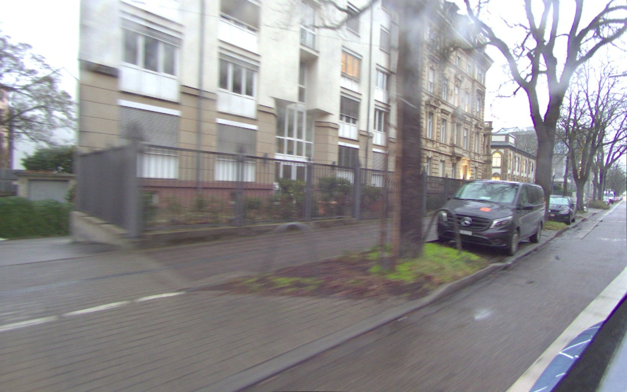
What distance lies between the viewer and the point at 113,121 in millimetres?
11249

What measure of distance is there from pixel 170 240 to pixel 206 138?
302 inches

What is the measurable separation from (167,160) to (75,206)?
3419 millimetres

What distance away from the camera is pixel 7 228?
1277cm

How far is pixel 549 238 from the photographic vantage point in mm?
10954

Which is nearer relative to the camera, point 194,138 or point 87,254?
point 87,254

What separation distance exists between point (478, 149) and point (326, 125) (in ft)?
83.8

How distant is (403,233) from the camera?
593cm

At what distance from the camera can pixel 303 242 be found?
7.71 meters

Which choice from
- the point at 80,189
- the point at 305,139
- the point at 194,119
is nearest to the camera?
the point at 80,189

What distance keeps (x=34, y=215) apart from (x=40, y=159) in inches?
549

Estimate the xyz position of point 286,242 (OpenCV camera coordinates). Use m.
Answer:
(-0.53, 1.13, 7.48)

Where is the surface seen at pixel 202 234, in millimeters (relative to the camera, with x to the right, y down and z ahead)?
(-2420, 913, 7342)

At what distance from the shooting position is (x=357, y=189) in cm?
1161

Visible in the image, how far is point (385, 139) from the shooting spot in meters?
5.21

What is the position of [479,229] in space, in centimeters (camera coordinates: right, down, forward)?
(435, 90, 828)

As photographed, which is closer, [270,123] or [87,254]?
[87,254]

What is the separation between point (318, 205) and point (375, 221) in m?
2.50

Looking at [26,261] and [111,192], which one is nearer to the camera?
[26,261]

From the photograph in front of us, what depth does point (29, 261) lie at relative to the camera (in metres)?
5.23

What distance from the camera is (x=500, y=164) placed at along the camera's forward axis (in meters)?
47.7

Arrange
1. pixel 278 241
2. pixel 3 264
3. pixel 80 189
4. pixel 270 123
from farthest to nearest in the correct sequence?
pixel 270 123, pixel 80 189, pixel 278 241, pixel 3 264

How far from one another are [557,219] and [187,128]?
18255 mm
